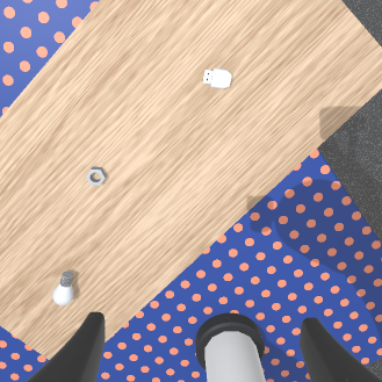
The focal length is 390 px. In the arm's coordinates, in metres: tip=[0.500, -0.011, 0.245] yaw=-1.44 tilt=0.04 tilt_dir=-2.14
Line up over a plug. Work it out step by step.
Plug: pixel (217, 78)
Where the gripper would land: (183, 139)
Offset right in the picture ≈ 0.035 m
Offset up in the picture ≈ 0.071 m
Picture right, in the arm's axes = (cos(yaw), sin(yaw)) = (cos(-1.44), sin(-1.44)) = (0.130, -0.991)
Picture up, in the arm's axes = (-sin(yaw), cos(yaw)) = (0.991, 0.130)
Move = offset right × picture right + offset up × picture up = 0.035 × (0.130, -0.991) + 0.071 × (0.991, 0.130) = (0.075, -0.025) m
New position = tip + move = (0.500, -0.011) + (0.075, -0.025) = (0.575, -0.036) m
Length of the move = √(0.075² + (-0.025)²) = 0.079 m
Already lined up (within 0.02 m)? 0.079 ≥ 0.02, so no
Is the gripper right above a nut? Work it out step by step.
Nut: pixel (92, 179)
Where the gripper would land: (183, 139)
Offset right in the picture ≈ -0.104 m
Offset up in the picture ≈ -0.048 m
Picture right, in the arm's axes = (cos(yaw), sin(yaw)) = (cos(-1.44), sin(-1.44)) = (0.130, -0.991)
Picture up, in the arm's axes = (-sin(yaw), cos(yaw)) = (0.991, 0.130)
Move = offset right × picture right + offset up × picture up = -0.104 × (0.130, -0.991) + (-0.048) × (0.991, 0.130) = (-0.061, 0.097) m
New position = tip + move = (0.500, -0.011) + (-0.061, 0.097) = (0.439, 0.086) m
Length of the move = √((-0.061)² + 0.097²) = 0.115 m
Lined up (within 0.02 m)? 0.115 ≥ 0.02, so no
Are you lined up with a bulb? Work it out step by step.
Bulb: pixel (64, 289)
Where the gripper would land: (183, 139)
Offset right in the picture ≈ -0.140 m
Offset up in the picture ≈ -0.186 m
Picture right, in the arm's axes = (cos(yaw), sin(yaw)) = (cos(-1.44), sin(-1.44)) = (0.130, -0.991)
Picture up, in the arm's axes = (-sin(yaw), cos(yaw)) = (0.991, 0.130)
Move = offset right × picture right + offset up × picture up = -0.140 × (0.130, -0.991) + (-0.186) × (0.991, 0.130) = (-0.203, 0.115) m
New position = tip + move = (0.500, -0.011) + (-0.203, 0.115) = (0.297, 0.104) m
Length of the move = √((-0.203)² + 0.115²) = 0.233 m
Lined up (within 0.02 m)? 0.233 ≥ 0.02, so no
